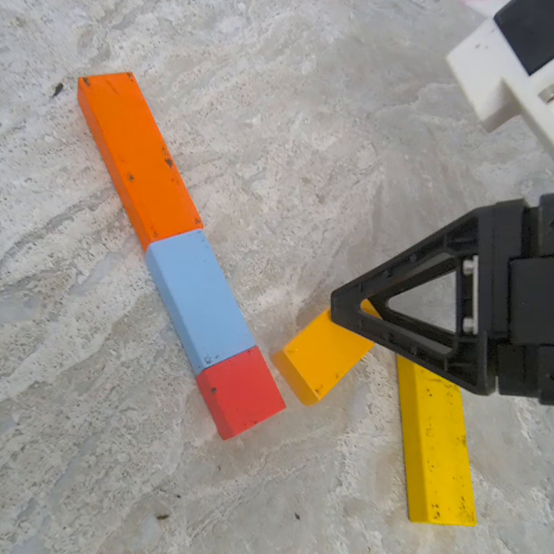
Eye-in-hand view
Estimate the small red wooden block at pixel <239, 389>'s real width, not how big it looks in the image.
Best guess: 3.2 centimeters.
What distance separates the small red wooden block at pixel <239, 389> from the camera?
The small red wooden block at pixel <239, 389> sits about 20.1 centimeters away.
